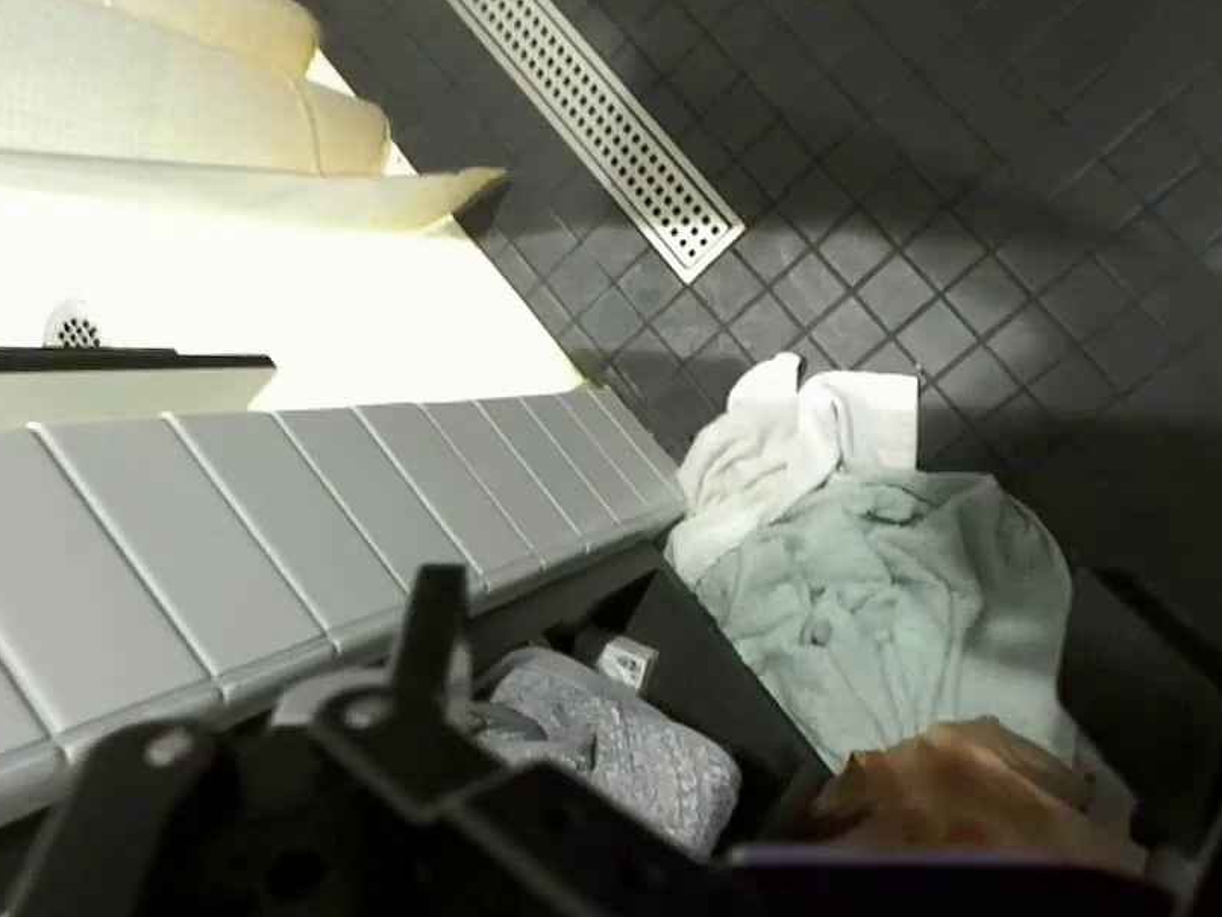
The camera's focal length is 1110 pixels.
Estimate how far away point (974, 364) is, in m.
0.964
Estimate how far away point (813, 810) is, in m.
0.834
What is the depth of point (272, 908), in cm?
11.3
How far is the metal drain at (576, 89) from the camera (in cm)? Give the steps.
Real size ~ 7.5 cm
Endpoints: (545, 117), (607, 64)
Size in pixels = sqrt((607 - 545)**2 + (117 - 64)**2) = 82 px
Distance from the camera = focal length * real size / size in pixels = 1110 * 7.5 / 82 = 101.5 cm
